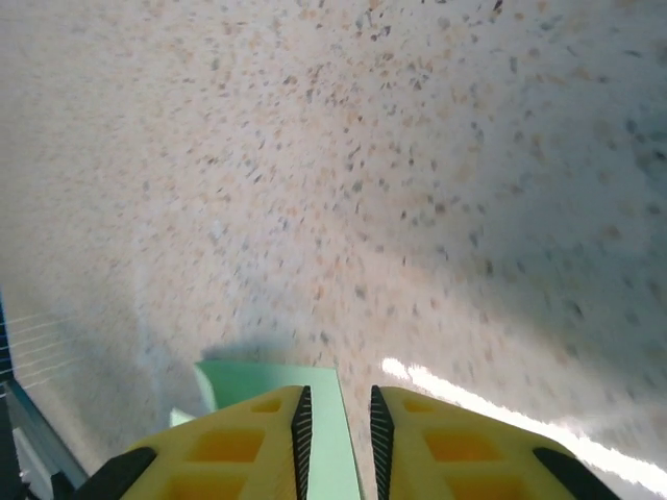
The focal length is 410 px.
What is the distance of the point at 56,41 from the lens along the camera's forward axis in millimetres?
261

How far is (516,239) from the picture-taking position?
103 millimetres

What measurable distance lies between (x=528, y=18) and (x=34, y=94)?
1.153ft

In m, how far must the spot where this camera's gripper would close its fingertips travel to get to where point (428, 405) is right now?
0.02

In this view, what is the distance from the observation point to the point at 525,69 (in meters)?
0.10

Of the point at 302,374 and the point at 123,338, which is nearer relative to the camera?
the point at 302,374

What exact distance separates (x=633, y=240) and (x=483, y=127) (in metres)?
0.04

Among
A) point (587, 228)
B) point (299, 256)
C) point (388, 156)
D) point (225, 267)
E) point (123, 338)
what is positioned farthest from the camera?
point (123, 338)

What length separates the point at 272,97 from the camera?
0.15 metres

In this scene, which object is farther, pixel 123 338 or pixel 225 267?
pixel 123 338

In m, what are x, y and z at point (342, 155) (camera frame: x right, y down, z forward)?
(0.002, -0.032, 0.133)

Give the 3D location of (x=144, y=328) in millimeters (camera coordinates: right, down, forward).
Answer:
(-119, 46, 252)

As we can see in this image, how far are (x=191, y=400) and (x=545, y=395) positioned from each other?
19.0 cm

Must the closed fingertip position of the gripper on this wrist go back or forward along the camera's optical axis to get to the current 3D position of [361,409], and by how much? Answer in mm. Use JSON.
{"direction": "forward", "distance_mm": 55}

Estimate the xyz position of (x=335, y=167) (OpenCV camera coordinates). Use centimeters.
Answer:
(0.0, -2.9, 13.5)

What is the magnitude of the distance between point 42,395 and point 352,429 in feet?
1.55

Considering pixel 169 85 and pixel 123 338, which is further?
pixel 123 338

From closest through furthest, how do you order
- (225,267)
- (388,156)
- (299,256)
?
(388,156)
(299,256)
(225,267)

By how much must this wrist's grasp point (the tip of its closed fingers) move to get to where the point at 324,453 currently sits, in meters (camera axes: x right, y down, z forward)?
(-0.006, 0.047, 0.073)

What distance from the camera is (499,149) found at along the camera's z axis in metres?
0.10

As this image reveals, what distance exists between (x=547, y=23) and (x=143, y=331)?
10.05 inches

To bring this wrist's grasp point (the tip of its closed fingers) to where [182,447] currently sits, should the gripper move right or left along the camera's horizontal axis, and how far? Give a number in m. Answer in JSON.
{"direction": "left", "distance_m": 0.025}

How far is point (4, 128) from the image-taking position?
1.214 feet

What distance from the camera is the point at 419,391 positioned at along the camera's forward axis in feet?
0.42

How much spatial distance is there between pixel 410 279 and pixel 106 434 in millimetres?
333

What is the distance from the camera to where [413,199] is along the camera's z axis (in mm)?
119

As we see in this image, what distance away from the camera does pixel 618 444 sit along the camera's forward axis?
0.10 m
